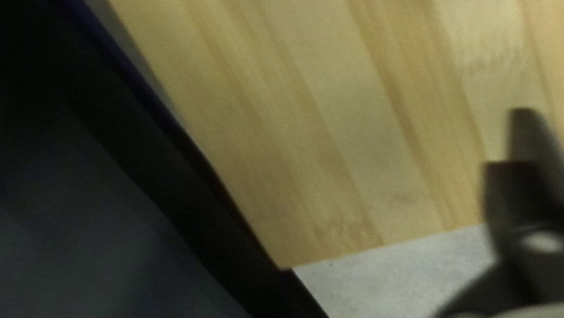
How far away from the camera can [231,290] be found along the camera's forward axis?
58.6 centimetres

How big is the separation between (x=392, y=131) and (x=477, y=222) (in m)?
0.046

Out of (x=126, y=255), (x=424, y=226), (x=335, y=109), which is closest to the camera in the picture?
(x=335, y=109)

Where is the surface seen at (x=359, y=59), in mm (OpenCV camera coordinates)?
(23, -29, 200)

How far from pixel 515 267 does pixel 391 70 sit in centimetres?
10.3

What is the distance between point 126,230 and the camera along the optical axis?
19.82 inches

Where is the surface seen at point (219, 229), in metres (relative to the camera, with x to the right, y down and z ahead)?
(-0.047, 0.054, 0.545)

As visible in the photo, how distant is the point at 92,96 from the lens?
0.493 metres

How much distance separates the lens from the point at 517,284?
10.4cm

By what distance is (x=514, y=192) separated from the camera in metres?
0.131

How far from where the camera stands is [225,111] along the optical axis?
21.8 centimetres

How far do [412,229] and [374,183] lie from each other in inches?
0.93

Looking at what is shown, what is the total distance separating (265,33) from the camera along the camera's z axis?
0.655 ft

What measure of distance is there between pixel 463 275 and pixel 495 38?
1.014 ft

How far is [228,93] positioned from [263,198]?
0.042m

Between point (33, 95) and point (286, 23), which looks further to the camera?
point (33, 95)

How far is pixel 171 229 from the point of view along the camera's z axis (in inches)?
21.50

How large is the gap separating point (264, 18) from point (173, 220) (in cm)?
36.7

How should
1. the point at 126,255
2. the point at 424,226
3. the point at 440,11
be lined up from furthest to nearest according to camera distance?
the point at 126,255, the point at 424,226, the point at 440,11

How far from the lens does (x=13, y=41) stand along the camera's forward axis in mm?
461

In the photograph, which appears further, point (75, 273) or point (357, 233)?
point (75, 273)

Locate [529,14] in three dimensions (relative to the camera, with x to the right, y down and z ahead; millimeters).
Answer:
(68, -40, 181)
